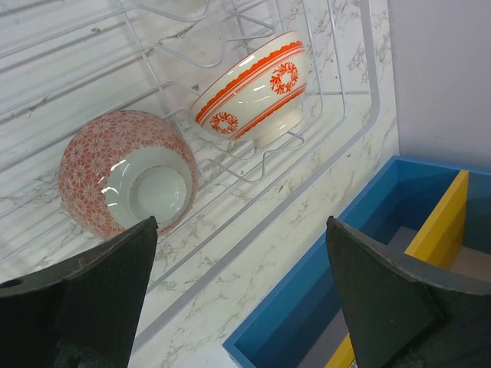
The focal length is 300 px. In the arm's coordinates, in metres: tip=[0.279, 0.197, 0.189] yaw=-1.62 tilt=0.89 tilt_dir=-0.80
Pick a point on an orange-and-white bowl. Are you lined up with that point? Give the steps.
Orange-and-white bowl: at (251, 103)
Going straight down, the gripper lands at: (156, 187)
Gap right in the picture ≈ 0.059 m
Gap up in the picture ≈ 0.059 m
Picture right, in the arm's axes = (cos(yaw), sin(yaw)) = (cos(-1.62), sin(-1.62)) = (-0.049, -0.999)
Picture up, in the arm's axes = (-sin(yaw), cos(yaw)) = (0.999, -0.049)
Move = gap right · picture right + gap up · picture up = 0.059 · (-0.049, -0.999) + 0.059 · (0.999, -0.049) = (0.056, -0.062) m
New position = tip + move = (0.279, 0.197) + (0.056, -0.062) = (0.335, 0.135) m
Length of the move = √(0.056² + (-0.062)²) = 0.084 m
Lined up (within 0.02 m)? 0.084 ≥ 0.02, so no
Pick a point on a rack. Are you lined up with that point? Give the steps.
Rack: at (96, 87)
Going straight down, the gripper lands at: (156, 187)
Gap right in the picture ≈ -0.013 m
Gap up in the picture ≈ 0.073 m
Picture right, in the arm's axes = (cos(yaw), sin(yaw)) = (cos(-1.62), sin(-1.62)) = (-0.049, -0.999)
Picture up, in the arm's axes = (-sin(yaw), cos(yaw)) = (0.999, -0.049)
Move = gap right · picture right + gap up · picture up = -0.013 · (-0.049, -0.999) + 0.073 · (0.999, -0.049) = (0.074, 0.009) m
New position = tip + move = (0.279, 0.197) + (0.074, 0.009) = (0.353, 0.206) m
Length of the move = √(0.074² + 0.009²) = 0.075 m
Lined up (within 0.02 m)? 0.075 ≥ 0.02, so no
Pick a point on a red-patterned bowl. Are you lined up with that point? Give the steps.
Red-patterned bowl: at (128, 169)
Going straight down, the gripper lands at: (156, 187)
Gap right in the picture ≈ -0.017 m
Gap up in the picture ≈ 0.015 m
Picture right, in the arm's axes = (cos(yaw), sin(yaw)) = (cos(-1.62), sin(-1.62)) = (-0.049, -0.999)
Picture up, in the arm's axes = (-sin(yaw), cos(yaw)) = (0.999, -0.049)
Move = gap right · picture right + gap up · picture up = -0.017 · (-0.049, -0.999) + 0.015 · (0.999, -0.049) = (0.016, 0.016) m
New position = tip + move = (0.279, 0.197) + (0.016, 0.016) = (0.295, 0.213) m
Length of the move = √(0.016² + 0.016²) = 0.023 m
Lined up (within 0.02 m)? 0.023 ≥ 0.02, so no
